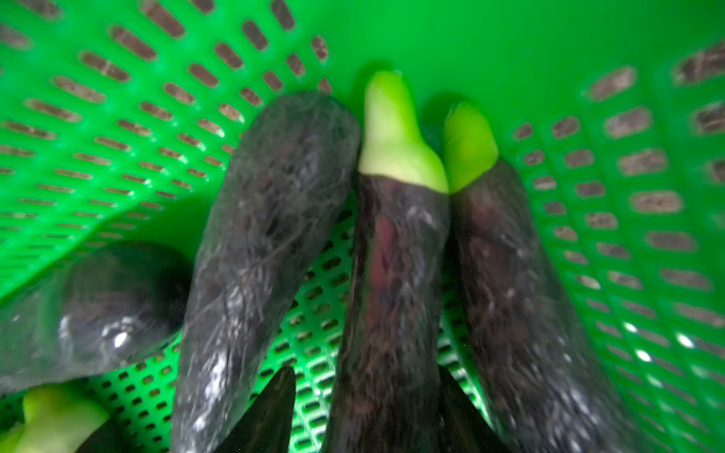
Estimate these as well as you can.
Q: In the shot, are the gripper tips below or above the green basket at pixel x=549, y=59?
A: below
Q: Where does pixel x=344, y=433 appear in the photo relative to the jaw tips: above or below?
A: below
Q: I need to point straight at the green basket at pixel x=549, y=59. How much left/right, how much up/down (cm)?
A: 4.8 cm to the right / 9.6 cm up
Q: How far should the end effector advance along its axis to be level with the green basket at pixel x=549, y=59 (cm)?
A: approx. 1.4 cm
